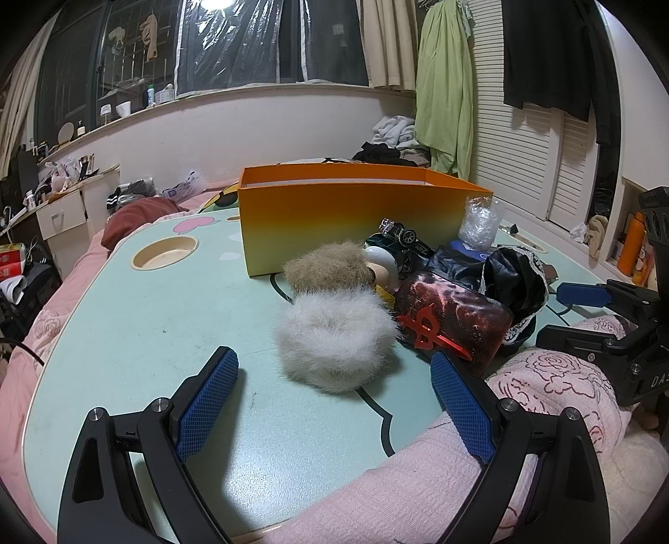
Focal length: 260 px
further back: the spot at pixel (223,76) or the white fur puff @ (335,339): The spot at pixel (223,76).
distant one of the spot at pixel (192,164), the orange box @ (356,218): The spot at pixel (192,164).
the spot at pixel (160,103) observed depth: 0.899 metres.
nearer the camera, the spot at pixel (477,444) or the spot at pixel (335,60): The spot at pixel (477,444).
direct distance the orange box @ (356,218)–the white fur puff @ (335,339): 0.108 metres.
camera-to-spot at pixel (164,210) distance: 0.780 metres.
